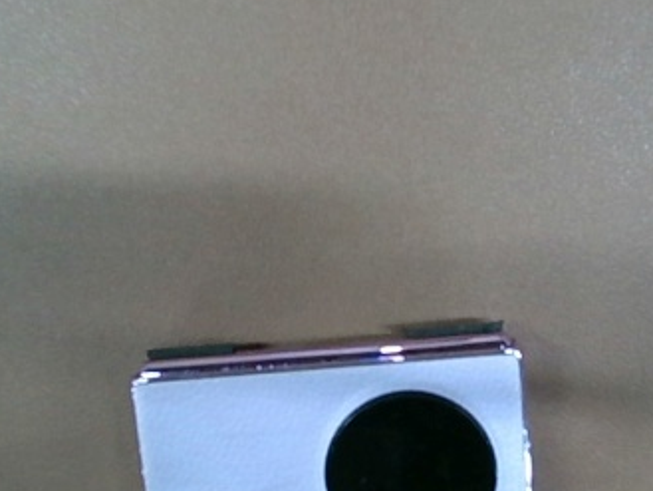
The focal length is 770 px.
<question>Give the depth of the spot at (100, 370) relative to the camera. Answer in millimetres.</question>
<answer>about 163mm</answer>
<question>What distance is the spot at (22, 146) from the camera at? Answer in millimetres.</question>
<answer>about 159mm</answer>
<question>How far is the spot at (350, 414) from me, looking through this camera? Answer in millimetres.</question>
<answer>about 143mm</answer>
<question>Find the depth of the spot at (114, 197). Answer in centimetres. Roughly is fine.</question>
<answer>about 16cm</answer>
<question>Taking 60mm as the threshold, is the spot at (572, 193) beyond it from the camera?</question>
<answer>yes</answer>
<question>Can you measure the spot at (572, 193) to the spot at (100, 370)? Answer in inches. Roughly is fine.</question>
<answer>about 4in</answer>
